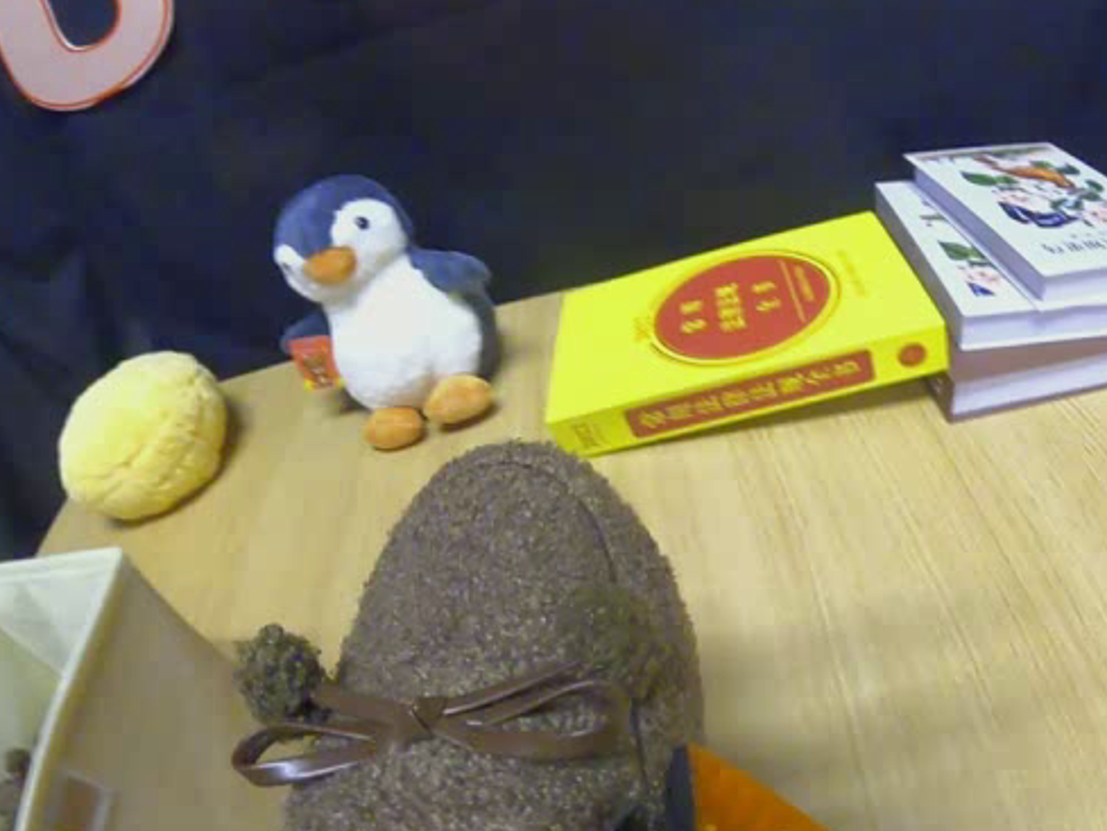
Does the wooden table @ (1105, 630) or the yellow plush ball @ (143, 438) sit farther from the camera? the yellow plush ball
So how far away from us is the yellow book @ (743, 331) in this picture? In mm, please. 476 millimetres
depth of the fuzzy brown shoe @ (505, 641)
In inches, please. 5.5 inches
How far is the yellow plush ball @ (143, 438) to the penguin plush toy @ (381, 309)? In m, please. 0.236 metres
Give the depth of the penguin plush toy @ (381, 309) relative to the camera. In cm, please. 50.6 centimetres
